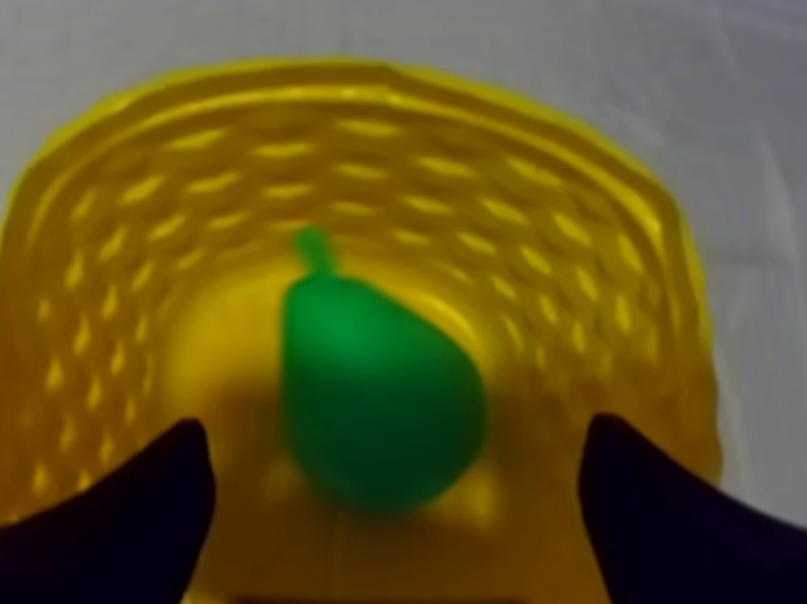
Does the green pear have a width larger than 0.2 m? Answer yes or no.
no

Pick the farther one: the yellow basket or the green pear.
The green pear is further away.

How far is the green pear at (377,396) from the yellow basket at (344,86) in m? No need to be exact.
Roughly 0.11 m.

